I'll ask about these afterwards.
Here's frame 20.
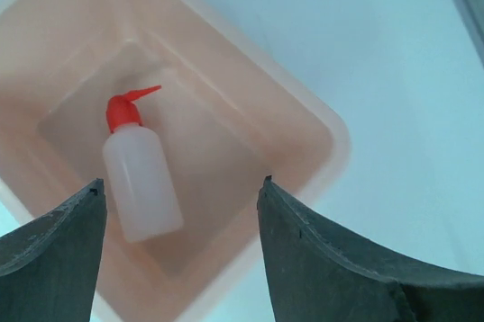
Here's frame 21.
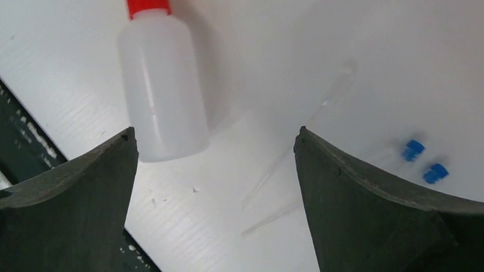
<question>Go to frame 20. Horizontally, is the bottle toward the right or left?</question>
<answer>left</answer>
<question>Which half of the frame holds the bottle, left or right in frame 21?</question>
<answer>left</answer>
